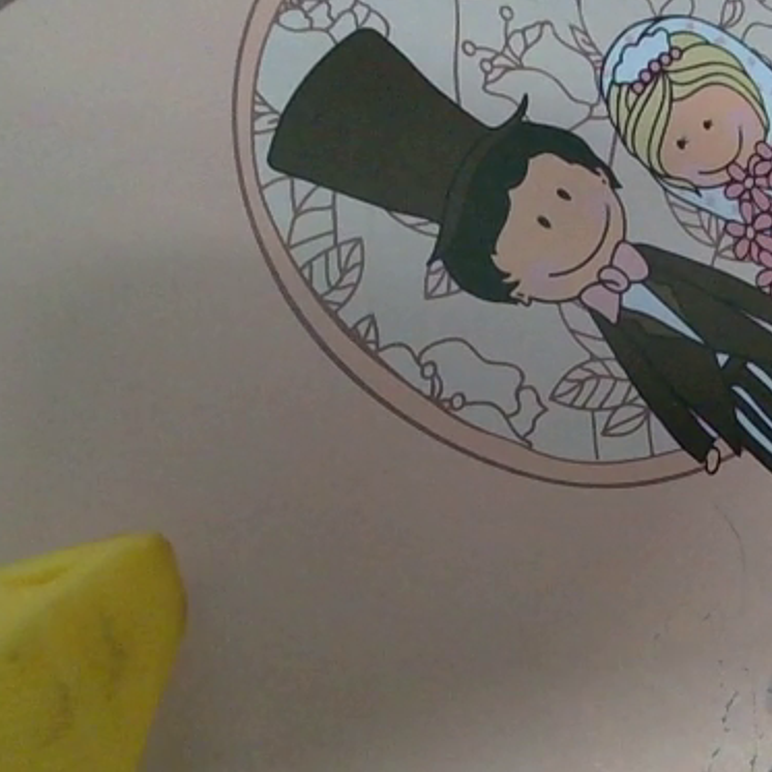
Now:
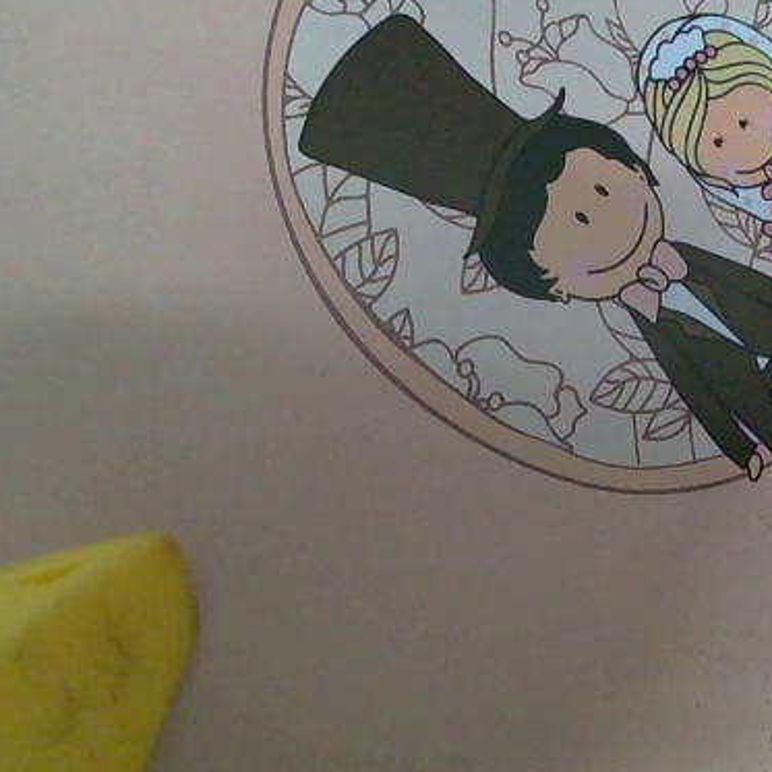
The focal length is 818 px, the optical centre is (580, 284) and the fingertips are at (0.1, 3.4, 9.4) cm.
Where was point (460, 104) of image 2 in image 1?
[424, 115]
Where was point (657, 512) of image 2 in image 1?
[615, 504]
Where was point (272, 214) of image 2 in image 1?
[242, 225]
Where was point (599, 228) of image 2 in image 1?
[560, 232]
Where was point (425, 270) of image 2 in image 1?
[389, 276]
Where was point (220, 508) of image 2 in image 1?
[203, 505]
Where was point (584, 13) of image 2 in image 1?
[548, 19]
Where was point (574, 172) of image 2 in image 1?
[536, 178]
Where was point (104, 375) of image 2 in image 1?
[92, 380]
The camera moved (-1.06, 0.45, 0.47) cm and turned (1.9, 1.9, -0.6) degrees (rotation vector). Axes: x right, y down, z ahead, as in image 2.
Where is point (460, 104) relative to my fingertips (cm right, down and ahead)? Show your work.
Match in image 1: (424, 115)
Lens distortion: small
Without the rotation = (424, 115) rotated by (-1.9, -1.9, 0.6) degrees = (398, 140)
Parallax in x = 398 − 460 = -62 px
Pixels from centre = 398 − 580 = -182 px
Depth = (focal length × move right − pixels from centre × move ahead) / parallax = (818 × (-1.06) − (-182) × 0.47) / (-62) = (-867.08 − (-85.54)) / (-62) = -781.54 / (-62) = 12.6 cm
Right of the camera = (x − centre x) × depth / focal length = (460 − 580) × 12.6 / 818 = -1.8 cm
Down from the camera = (y − centre y) × depth / focal length = (104 − 284) × 12.6 / 818 = -2.8 cm
Offset = (right, down, depth) − fingertips = (-1.8, -2.8, 12.6) − (0.1, 3.4, 9.4) = (-1.9, -6.2, 3.2) cm
Is that point where the fingertips would close? no
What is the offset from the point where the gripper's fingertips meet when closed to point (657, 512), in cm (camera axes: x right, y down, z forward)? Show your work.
Match in image 1: (615, 504)
Lens distortion: small
Without the rotation = (615, 504) rotated by (-1.9, -1.9, 0.6) degrees = (586, 533)
Parallax in x = 586 − 657 = -71 px
Pixels from centre = 586 − 580 = 6 px
Depth = (focal length × move right − pixels from centre × move ahead) / parallax = (818 × (-1.06) − 6 × 0.47) / (-71) = (-867.08 − 2.82) / (-71) = -869.9 / (-71) = 12.3 cm
Right of the camera = (x − centre x) × depth / focal length = (657 − 580) × 12.3 / 818 = 1.2 cm
Down from the camera = (y − centre y) × depth / focal length = (512 − 284) × 12.3 / 818 = 3.4 cm
Offset = (right, down, depth) − fingertips = (1.2, 3.4, 12.3) − (0.1, 3.4, 9.4) = (1.1, 0.0, 2.9) cm
Is that point where the fingertips would close? no
